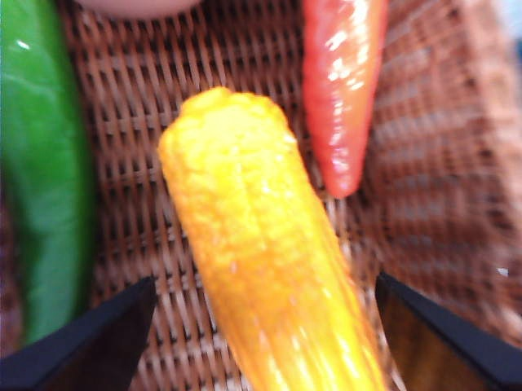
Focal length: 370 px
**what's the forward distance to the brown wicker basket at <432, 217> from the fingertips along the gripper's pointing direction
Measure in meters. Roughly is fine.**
0.02

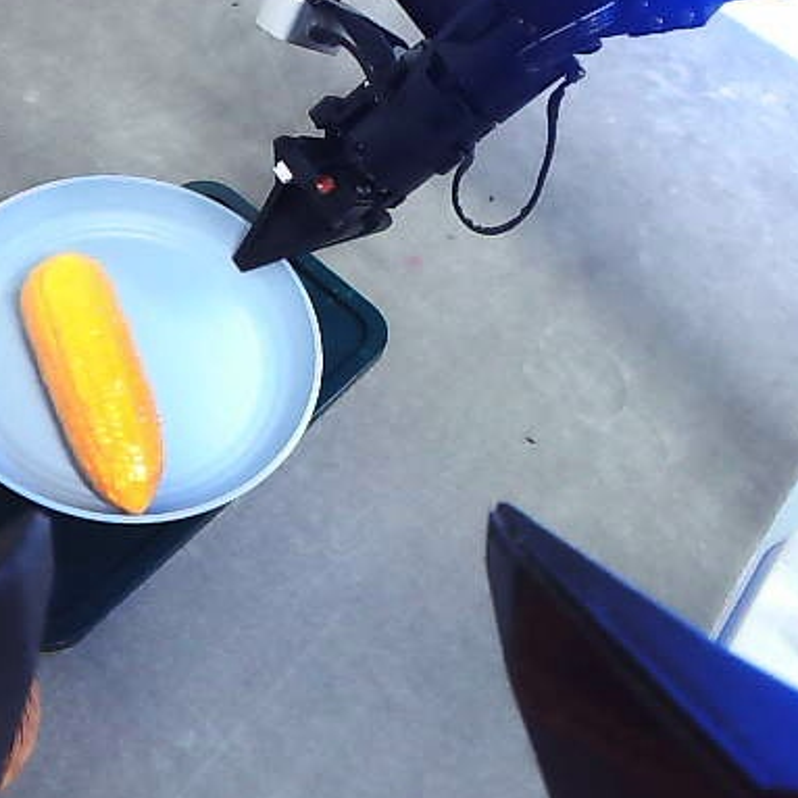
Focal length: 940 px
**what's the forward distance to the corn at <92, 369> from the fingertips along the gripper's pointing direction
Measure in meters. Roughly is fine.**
0.33

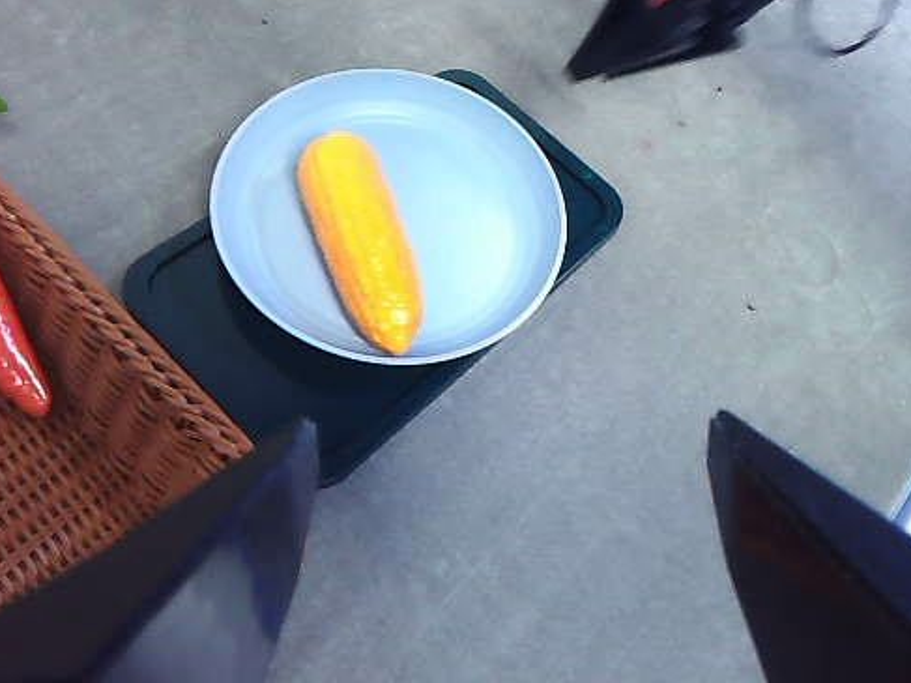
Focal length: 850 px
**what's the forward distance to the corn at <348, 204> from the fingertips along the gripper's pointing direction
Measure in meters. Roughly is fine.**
0.35

